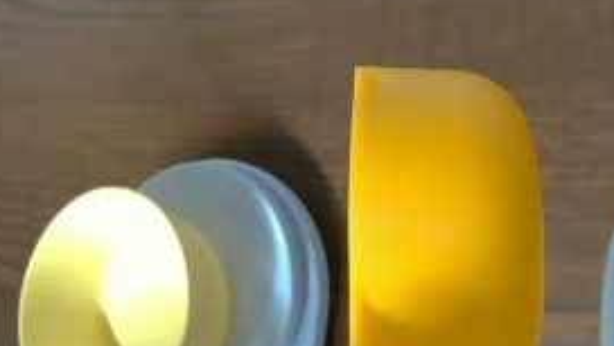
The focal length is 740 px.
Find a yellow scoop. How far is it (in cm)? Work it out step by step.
Pixel: (448, 252)
Edge pixels: (348, 246), (542, 246)
Span in the image = 542 - 348 = 194 px
Actual span: about 3.0 cm
Distance from the camera = focal length * actual span / span in the image = 740 * 3.0 / 194 = 11.4 cm
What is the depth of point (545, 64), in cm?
35.6
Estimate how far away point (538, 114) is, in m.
0.35
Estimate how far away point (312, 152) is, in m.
0.41
